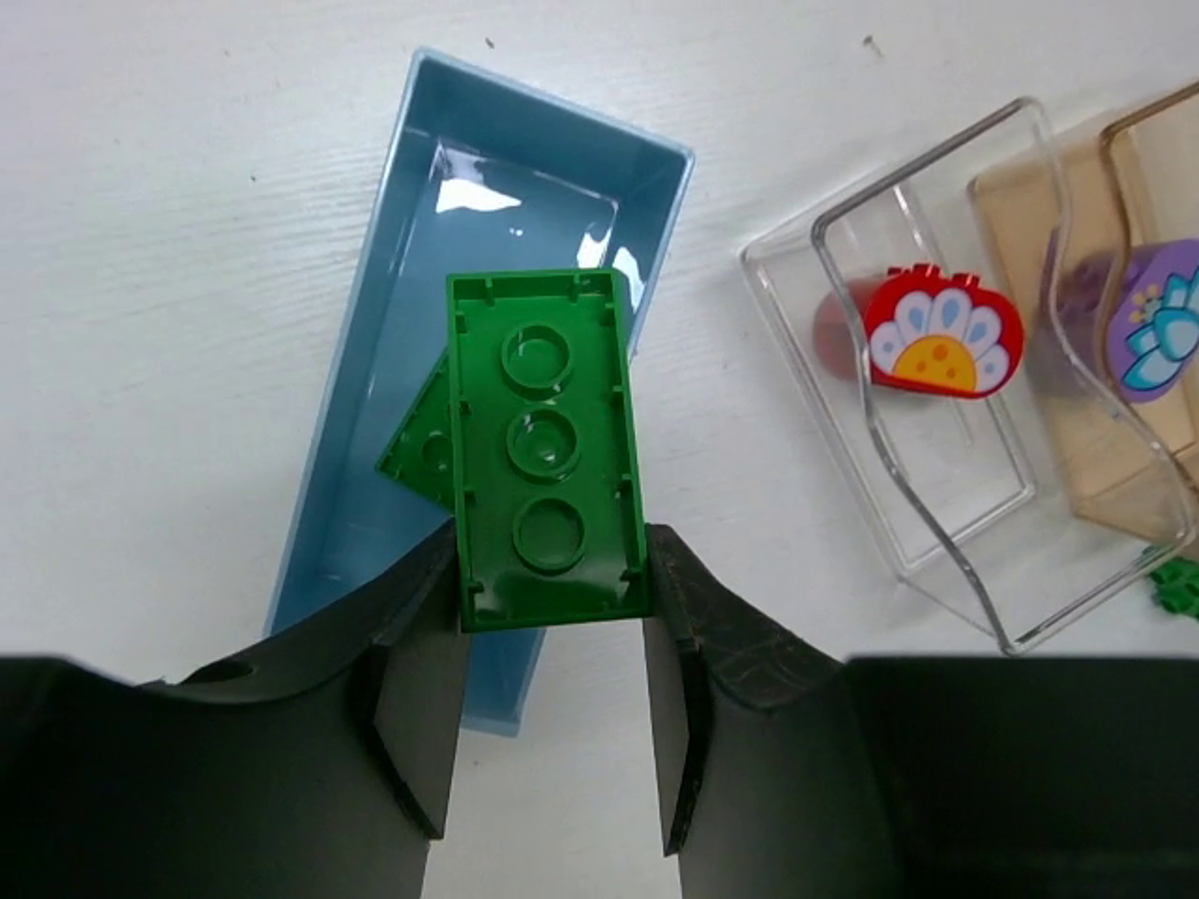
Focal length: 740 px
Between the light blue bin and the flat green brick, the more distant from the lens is the light blue bin.
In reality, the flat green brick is 3.1 cm wide.
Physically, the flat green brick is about 6.3 cm in length.
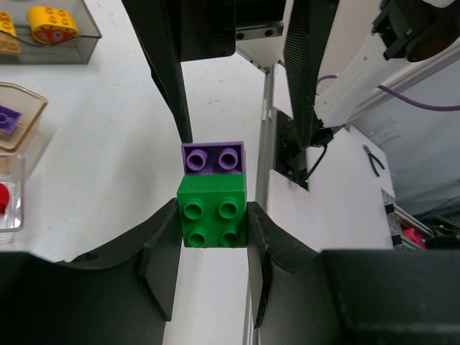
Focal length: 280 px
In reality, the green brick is 3.0 cm wide.
